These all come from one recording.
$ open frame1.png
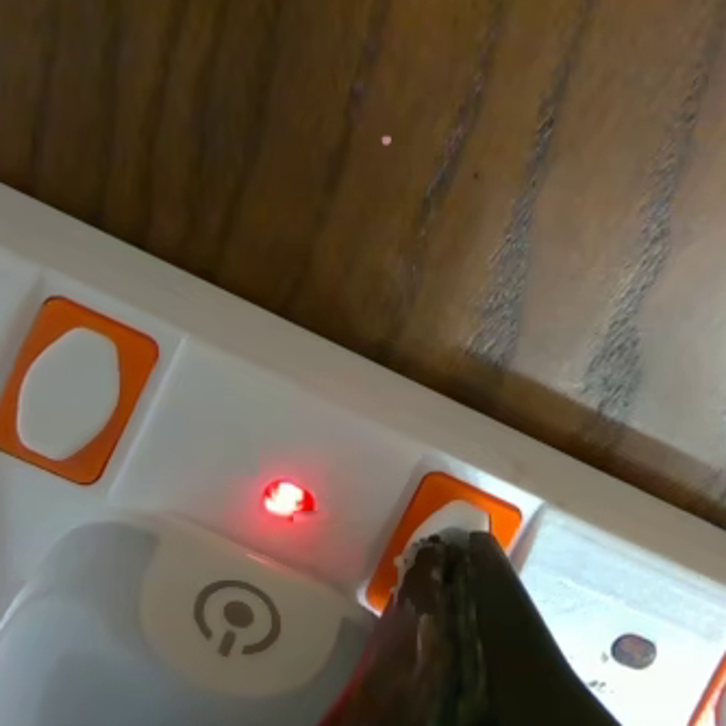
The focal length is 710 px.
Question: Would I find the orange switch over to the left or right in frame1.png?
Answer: Left.

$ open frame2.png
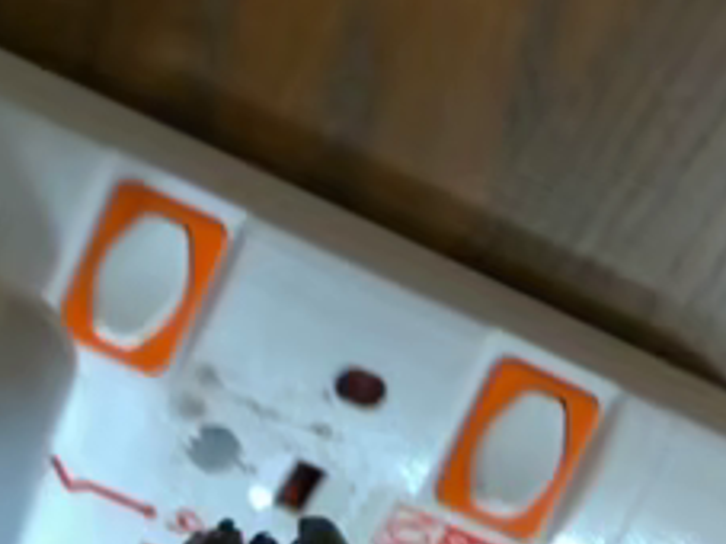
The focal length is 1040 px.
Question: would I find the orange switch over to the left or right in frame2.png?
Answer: Right.

